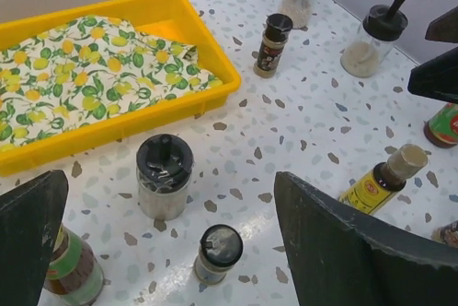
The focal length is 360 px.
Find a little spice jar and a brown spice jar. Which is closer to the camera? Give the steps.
Little spice jar: pixel (217, 253), depth: about 33.9 cm
Brown spice jar: pixel (272, 44), depth: about 55.7 cm
Compare the depths: 33.9 < 55.7
Closer to the camera: little spice jar
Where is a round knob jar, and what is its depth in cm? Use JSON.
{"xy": [372, 40], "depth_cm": 57.1}
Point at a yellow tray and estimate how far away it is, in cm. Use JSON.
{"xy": [103, 144], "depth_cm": 51.6}
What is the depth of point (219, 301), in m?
0.410
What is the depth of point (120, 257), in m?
0.430
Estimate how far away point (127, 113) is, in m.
0.477
